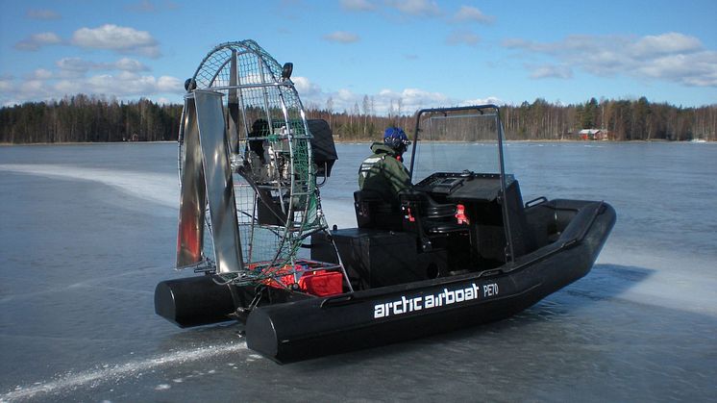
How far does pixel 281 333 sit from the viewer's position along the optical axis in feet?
13.1

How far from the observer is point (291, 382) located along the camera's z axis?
4.15 m

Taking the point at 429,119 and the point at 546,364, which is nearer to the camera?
the point at 546,364

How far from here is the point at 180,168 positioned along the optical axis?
460 cm

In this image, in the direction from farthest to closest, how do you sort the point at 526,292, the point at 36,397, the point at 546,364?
1. the point at 526,292
2. the point at 546,364
3. the point at 36,397

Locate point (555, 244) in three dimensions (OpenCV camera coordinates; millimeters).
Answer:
(1764, 388, 6051)

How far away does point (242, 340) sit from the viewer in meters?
5.03

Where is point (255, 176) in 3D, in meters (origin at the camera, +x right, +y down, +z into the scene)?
(-0.68, -0.17, 4.46)

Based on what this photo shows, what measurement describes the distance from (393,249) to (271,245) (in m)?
0.95

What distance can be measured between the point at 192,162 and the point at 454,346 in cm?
225

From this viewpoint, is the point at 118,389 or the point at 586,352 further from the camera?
the point at 586,352

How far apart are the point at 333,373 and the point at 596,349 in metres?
1.93

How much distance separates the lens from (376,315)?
4406 millimetres

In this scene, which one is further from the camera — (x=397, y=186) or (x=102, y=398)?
(x=397, y=186)

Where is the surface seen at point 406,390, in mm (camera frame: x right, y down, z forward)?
(283, 1121, 4012)

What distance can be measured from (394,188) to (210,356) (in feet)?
6.33

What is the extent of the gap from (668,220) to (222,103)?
8.30 metres

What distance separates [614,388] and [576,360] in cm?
51

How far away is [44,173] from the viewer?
22.5 metres

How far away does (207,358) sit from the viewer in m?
4.59

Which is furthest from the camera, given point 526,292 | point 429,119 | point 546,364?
point 429,119

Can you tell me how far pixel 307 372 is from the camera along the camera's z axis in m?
4.32

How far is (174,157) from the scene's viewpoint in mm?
36219
